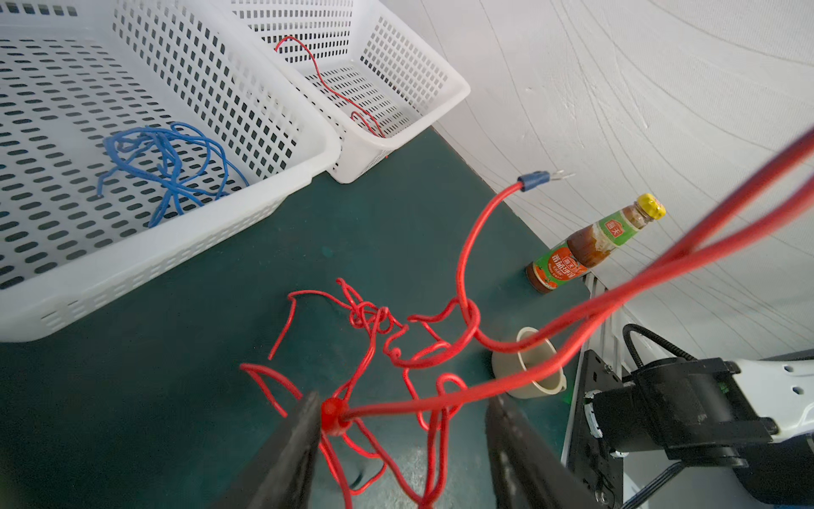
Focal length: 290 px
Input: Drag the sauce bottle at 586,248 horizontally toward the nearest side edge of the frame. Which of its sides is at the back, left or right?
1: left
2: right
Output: 1
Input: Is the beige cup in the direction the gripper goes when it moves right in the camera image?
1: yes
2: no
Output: 1
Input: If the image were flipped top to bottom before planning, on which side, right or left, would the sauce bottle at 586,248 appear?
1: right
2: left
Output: 1
